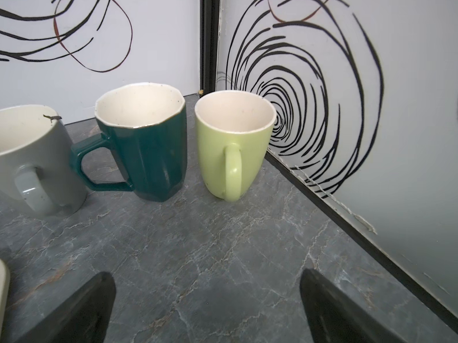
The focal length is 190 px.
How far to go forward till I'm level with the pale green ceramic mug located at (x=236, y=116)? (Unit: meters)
0.176 m.
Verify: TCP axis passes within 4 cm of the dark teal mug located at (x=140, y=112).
No.
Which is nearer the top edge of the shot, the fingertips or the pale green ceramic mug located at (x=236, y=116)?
The pale green ceramic mug located at (x=236, y=116).
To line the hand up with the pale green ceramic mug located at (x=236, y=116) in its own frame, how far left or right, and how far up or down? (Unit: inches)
Right: 1.4 in, then up: 1.4 in.
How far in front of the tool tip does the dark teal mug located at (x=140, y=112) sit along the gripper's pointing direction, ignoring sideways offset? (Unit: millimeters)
160 mm.
